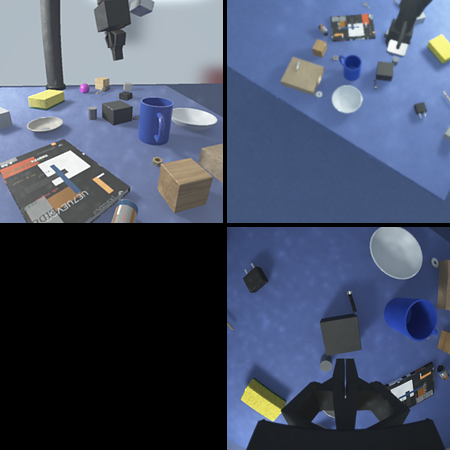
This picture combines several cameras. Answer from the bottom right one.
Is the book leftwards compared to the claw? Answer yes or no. No.
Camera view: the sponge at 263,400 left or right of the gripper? Left, judging by the image.
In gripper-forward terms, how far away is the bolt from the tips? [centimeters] Around 16.0 centimetres forward.
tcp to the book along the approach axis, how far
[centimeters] About 14.5 centimetres, forward only.
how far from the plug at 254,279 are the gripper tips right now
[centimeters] 23.5 centimetres in a straight line.
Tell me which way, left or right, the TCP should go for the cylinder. From what I can see, left.
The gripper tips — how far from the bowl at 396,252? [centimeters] Close to 26.0 centimetres.
